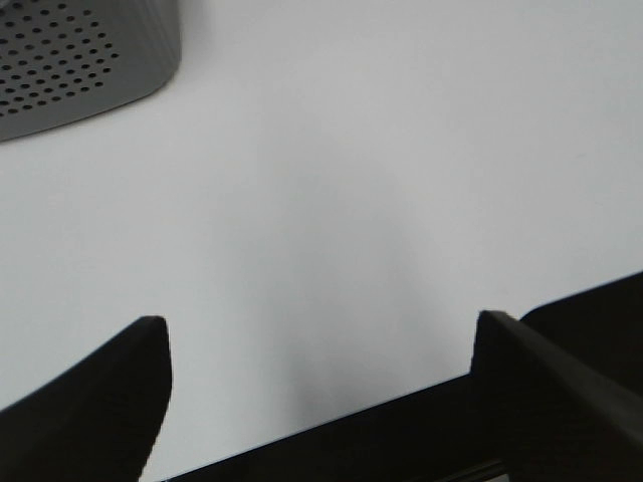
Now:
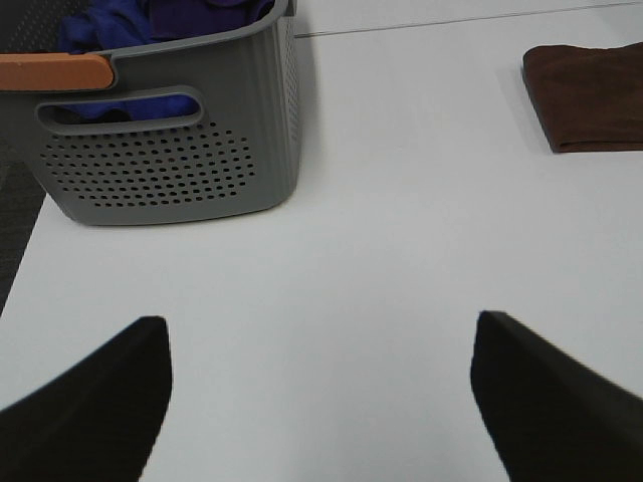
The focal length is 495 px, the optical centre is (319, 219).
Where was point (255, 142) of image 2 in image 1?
[104, 13]
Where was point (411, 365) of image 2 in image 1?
[347, 251]
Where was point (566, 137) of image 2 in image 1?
out of view
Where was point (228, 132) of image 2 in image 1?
[61, 6]
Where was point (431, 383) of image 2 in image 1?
[370, 267]
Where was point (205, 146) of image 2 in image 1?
[36, 31]
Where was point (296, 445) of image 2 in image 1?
[239, 361]
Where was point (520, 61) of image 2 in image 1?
out of view
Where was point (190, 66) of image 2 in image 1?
out of view
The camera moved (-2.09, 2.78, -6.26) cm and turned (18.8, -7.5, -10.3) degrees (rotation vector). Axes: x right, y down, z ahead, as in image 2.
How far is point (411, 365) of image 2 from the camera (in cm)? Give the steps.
In image 1: (347, 251)
Lens distortion: small
Corrected for the turn = (347, 251) rotated by (-18.8, 7.5, 10.3) degrees = (396, 437)
Parallax in y = 437 − 365 = 72 px
Pixels from centre = 437 − 219 = 218 px
Depth = (focal length × move down − pixels from centre × move ahead) ÷ parallax = (495 × 2.78 − 218 × (-6.26)) ÷ 72 = (1376.1 − (-1364.68)) ÷ 72 = 2740.78 ÷ 72 = 38.1 cm
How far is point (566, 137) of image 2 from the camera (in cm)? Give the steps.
In image 1: out of view, so can't triangulate
Depth by eye ≈ 51.9 cm
